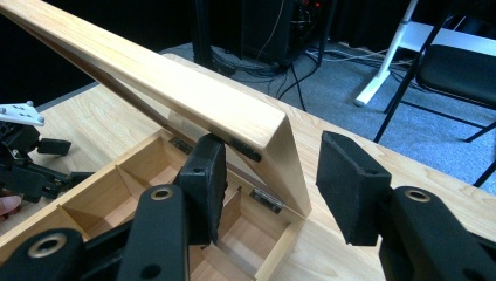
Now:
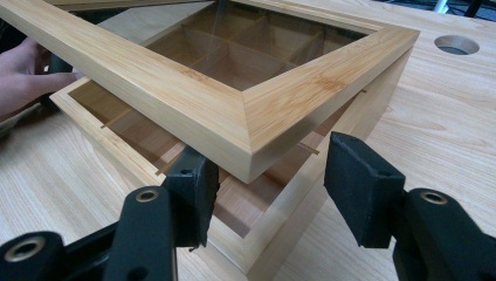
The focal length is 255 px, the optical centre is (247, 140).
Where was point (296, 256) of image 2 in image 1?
out of view
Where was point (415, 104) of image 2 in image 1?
[318, 244]
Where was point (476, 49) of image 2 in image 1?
hidden
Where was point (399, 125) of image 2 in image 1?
[301, 269]
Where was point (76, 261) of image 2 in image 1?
on the gripper
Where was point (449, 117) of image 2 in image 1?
[342, 262]
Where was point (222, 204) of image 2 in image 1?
out of view
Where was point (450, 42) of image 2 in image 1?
hidden
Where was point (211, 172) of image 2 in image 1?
on the gripper
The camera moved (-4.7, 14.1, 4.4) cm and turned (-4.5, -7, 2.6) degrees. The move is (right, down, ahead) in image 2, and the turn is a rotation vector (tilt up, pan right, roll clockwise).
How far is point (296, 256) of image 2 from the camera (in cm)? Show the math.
In image 1: out of view, so can't triangulate
Estimated depth ≈ 18.7 cm
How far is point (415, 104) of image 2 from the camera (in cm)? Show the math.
In image 1: (318, 244)
Lens distortion: small
With the camera's turn undone = (318, 244) rotated by (4.5, 7, -2.6) degrees = (355, 221)
Parallax in y = 221 - 104 = 117 px
Pixels from centre = 221 - 140 = 81 px
Depth = (focal length × move down - pixels from centre × move ahead) / parallax = (255 × 14.1 - 81 × 4.4) / 117 = (3595.5 - 356.4) / 117 = 3239.1 / 117 = 27.7 cm
